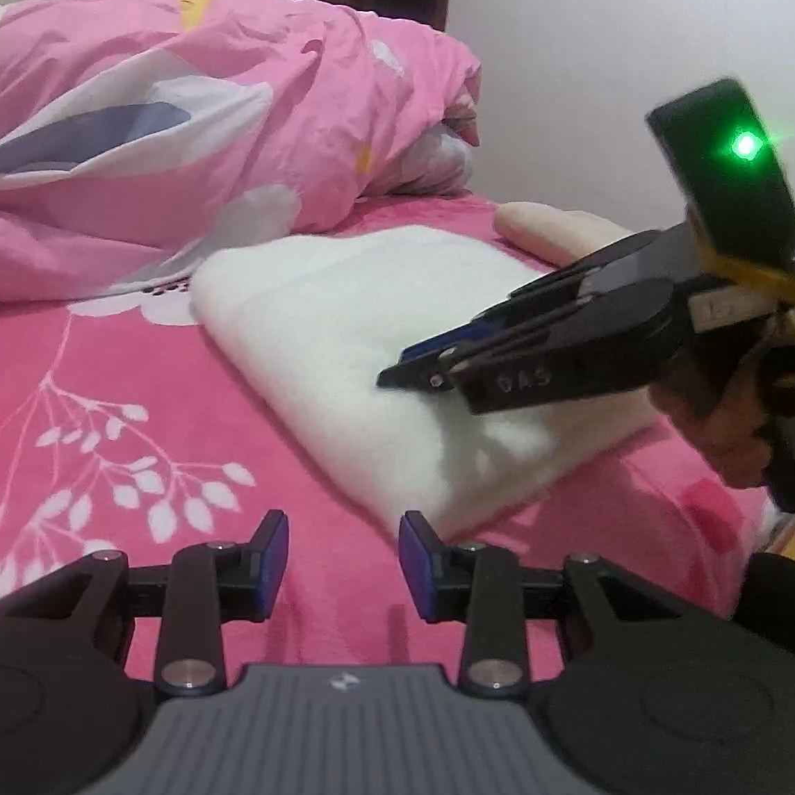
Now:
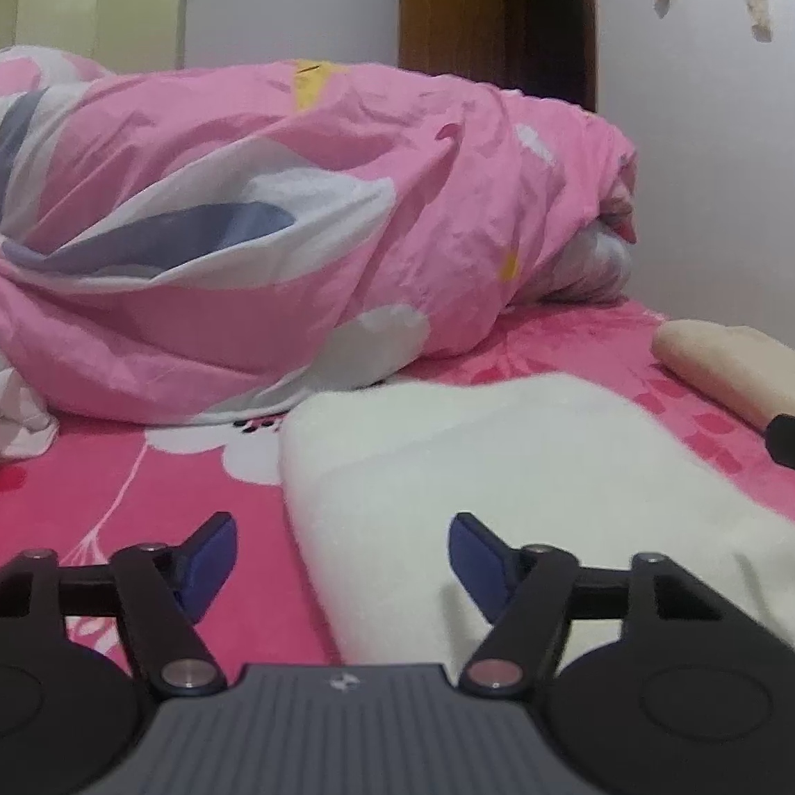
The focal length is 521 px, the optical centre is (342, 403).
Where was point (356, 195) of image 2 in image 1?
[240, 96]
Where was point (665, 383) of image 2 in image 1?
[506, 251]
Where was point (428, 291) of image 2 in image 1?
[299, 174]
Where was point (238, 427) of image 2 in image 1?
[148, 292]
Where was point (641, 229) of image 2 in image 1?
[484, 138]
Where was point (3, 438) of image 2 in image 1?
out of view
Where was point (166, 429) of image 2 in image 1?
[85, 301]
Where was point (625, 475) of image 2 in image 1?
[477, 280]
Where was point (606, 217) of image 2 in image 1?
[450, 121]
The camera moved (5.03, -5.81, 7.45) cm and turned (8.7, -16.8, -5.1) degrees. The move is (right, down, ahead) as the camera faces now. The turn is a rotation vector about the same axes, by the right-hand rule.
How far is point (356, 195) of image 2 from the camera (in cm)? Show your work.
Match in image 1: (240, 96)
Lens distortion: too large to triangulate
Depth ≈ 42.1 cm
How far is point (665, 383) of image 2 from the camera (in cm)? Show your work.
Match in image 1: (506, 251)
Lens distortion: too large to triangulate
Depth ≈ 51.5 cm
